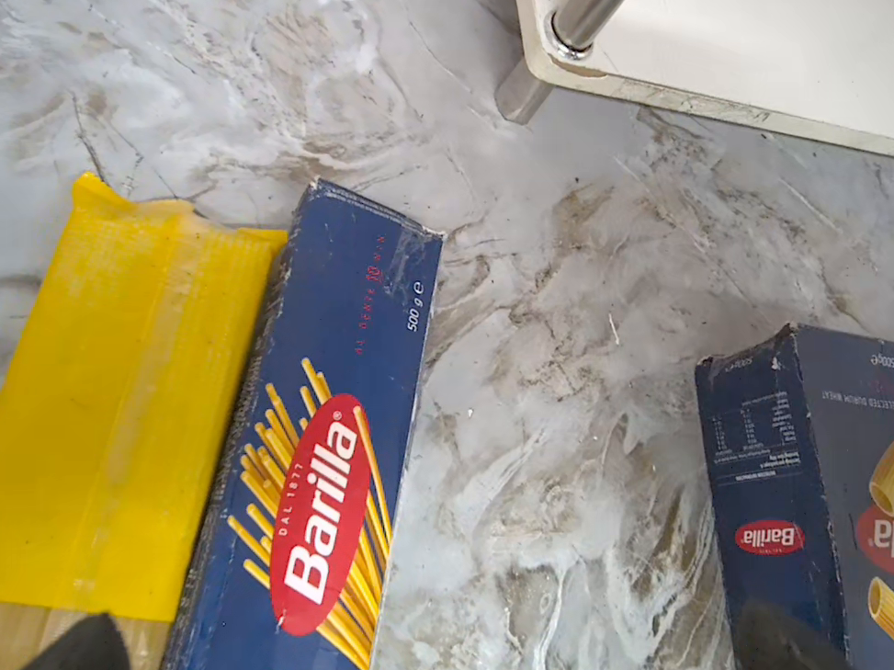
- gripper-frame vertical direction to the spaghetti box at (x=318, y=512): down
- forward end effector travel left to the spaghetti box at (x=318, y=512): 11.3 centimeters
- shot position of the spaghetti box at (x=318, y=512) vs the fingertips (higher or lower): higher
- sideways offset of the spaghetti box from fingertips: 4.5 centimeters to the left
